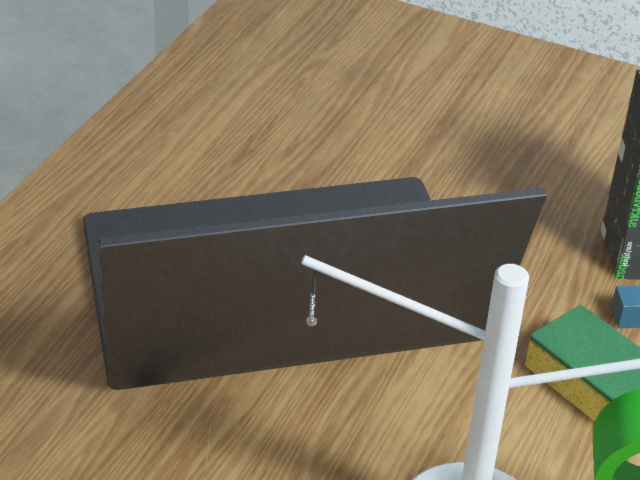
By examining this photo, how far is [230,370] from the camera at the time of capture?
117.6 cm

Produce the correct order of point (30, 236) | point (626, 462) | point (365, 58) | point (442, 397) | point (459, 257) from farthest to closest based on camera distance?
point (365, 58), point (30, 236), point (442, 397), point (459, 257), point (626, 462)

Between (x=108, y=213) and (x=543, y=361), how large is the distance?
1.453ft

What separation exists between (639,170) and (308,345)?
33.6cm

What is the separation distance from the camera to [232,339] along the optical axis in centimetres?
113.2

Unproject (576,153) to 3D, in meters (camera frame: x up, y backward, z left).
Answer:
(0.092, -1.451, -0.272)

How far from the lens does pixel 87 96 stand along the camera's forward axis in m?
2.66

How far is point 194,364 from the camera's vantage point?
3.785 ft

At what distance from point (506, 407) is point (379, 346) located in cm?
12.2

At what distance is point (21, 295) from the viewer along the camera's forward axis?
4.099ft

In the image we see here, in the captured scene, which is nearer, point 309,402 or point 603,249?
point 309,402

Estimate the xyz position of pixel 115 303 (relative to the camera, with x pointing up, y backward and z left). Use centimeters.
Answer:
(-4.9, -104.9, 15.7)

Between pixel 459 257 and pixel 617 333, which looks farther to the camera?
pixel 617 333

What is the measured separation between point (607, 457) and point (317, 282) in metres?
0.28

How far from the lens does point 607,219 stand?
4.357ft

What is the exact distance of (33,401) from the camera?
1.15 m

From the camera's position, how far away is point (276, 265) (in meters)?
1.05
